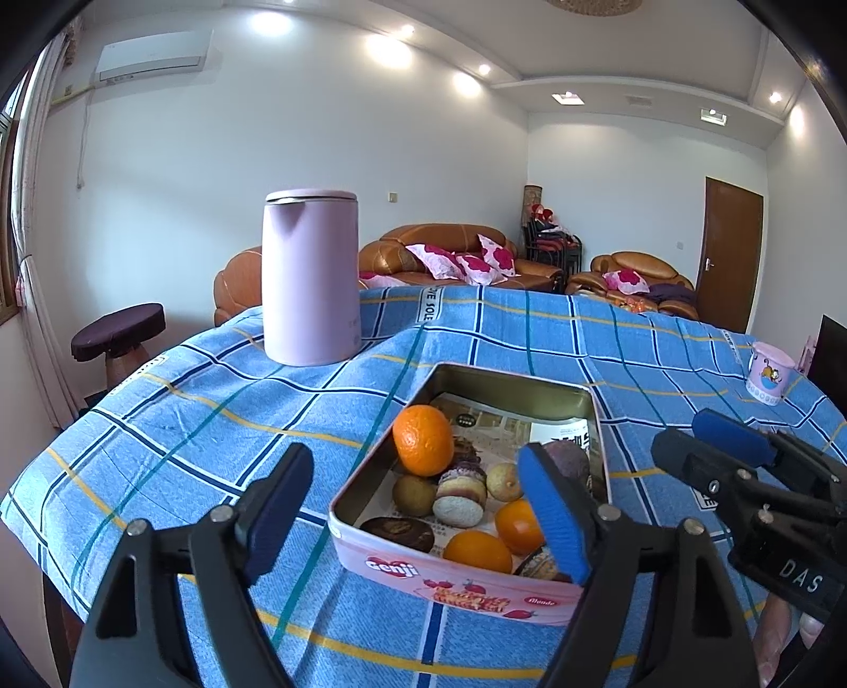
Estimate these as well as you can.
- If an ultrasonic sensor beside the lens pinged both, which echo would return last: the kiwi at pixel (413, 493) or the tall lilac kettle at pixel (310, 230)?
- The tall lilac kettle.
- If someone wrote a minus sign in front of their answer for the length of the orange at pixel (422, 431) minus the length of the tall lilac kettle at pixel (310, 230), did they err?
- No.
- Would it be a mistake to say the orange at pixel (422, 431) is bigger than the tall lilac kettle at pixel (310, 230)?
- Yes.
